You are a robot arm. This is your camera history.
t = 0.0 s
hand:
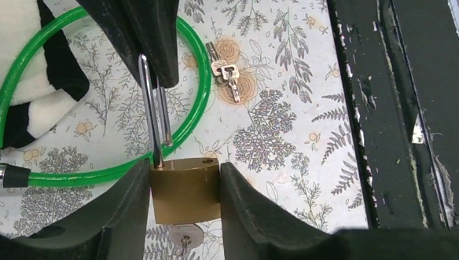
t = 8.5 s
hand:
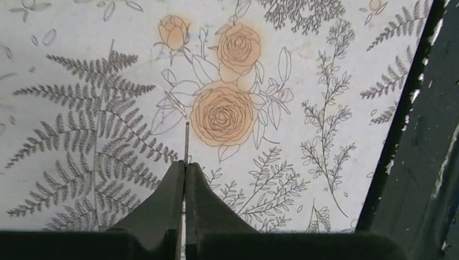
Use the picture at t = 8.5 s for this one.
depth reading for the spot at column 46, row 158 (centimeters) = 18.6
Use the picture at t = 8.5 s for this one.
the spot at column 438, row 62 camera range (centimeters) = 23.6
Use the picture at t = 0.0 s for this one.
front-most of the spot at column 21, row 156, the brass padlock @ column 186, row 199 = brass padlock @ column 186, row 199
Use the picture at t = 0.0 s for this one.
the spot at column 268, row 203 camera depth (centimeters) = 9.8
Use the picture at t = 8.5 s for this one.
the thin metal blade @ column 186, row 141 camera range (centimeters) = 20.5
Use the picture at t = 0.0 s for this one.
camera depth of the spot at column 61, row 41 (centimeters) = 33.5
